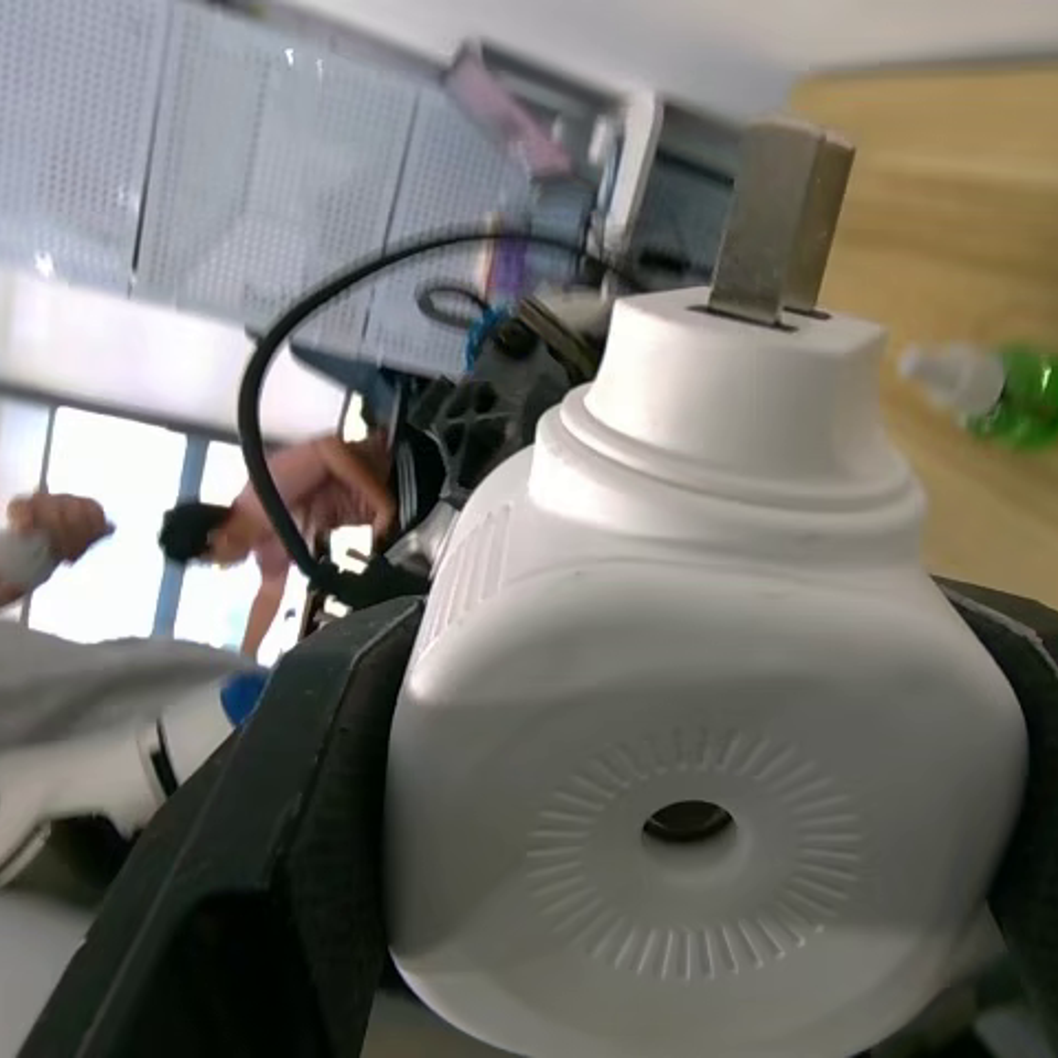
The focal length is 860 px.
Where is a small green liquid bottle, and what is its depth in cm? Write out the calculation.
Pixel: (1017, 395)
Edges: (973, 432), (1004, 345)
Size in pixels = √((1004 - 973)² + (432 - 345)²) = 92 px
True size ≈ 4.6 cm
Depth = focal length · true size / size in pixels = 860 · 4.6 / 92 = 43.0 cm
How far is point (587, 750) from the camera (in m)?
0.071
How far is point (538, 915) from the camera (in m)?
0.078
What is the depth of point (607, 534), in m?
0.072
